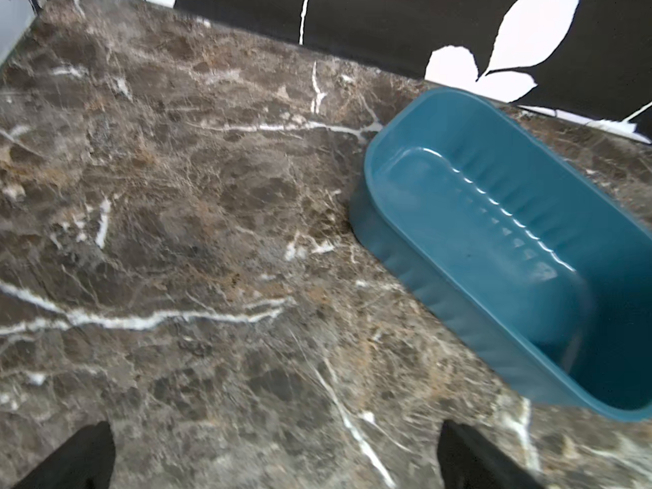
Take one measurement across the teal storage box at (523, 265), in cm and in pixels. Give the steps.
Actual size ≈ 16.6 cm
Edges: (460, 338), (594, 185)
Size in the image = sqrt((594 - 460)^2 + (338 - 185)^2) = 203 px
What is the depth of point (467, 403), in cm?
25.6
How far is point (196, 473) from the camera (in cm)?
20.9
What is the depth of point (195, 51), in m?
0.35
